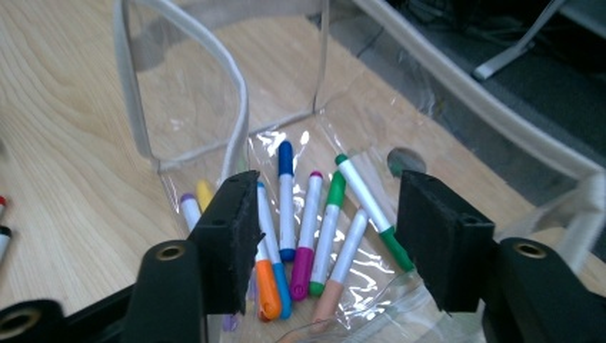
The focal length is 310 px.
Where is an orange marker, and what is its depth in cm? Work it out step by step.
Location: (270, 305)
Edges: (264, 240), (270, 318)
Apparent size = sqrt((270 - 264)^2 + (318 - 240)^2) = 78 px
True size: about 6.8 cm
Depth = focal length * true size / apparent size = 310 * 6.8 / 78 = 27.0 cm
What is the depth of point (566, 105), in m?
1.495
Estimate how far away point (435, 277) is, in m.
0.078
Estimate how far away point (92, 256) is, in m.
0.280
